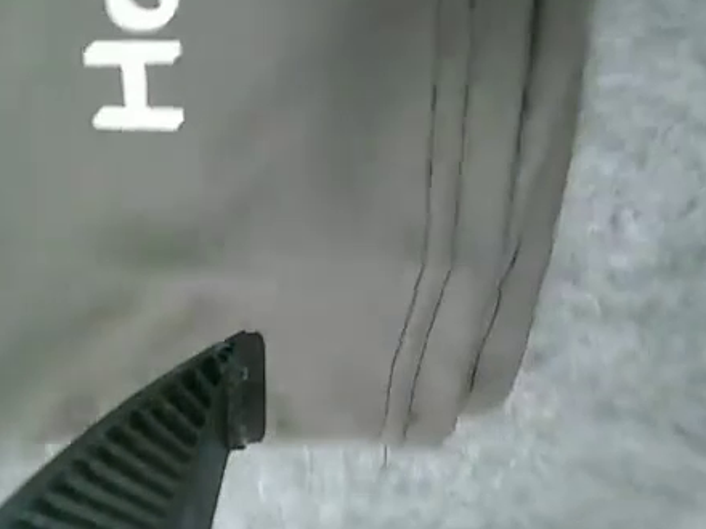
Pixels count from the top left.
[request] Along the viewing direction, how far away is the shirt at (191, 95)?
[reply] 0.159 m.
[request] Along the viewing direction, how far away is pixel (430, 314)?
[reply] 0.188 m.
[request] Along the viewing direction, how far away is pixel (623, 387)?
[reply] 0.220 m.
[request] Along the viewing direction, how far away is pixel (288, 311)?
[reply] 0.186 m.
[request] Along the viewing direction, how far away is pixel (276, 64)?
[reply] 0.157 m.
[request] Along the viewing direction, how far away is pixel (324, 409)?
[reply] 0.213 m.
